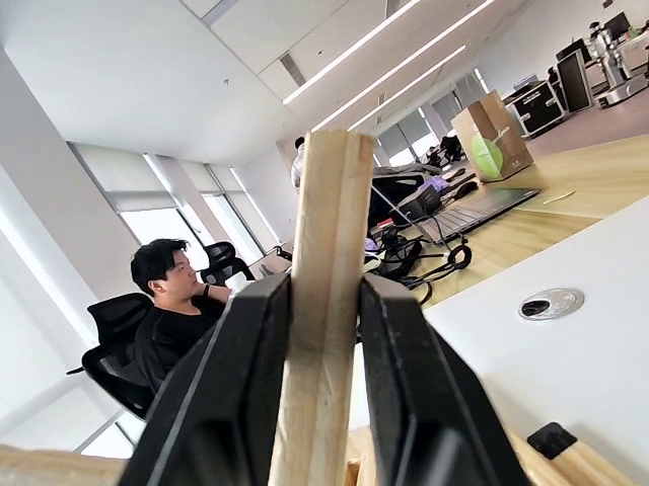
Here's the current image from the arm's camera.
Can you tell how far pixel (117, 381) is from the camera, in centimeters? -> 113.8 centimeters
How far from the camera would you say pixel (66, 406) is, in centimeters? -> 144.1 centimeters
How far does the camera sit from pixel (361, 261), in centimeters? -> 9.7 centimeters
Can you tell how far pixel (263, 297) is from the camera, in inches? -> 3.2 inches
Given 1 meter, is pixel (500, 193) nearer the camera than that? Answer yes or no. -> yes
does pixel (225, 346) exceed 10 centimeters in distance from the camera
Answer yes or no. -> no
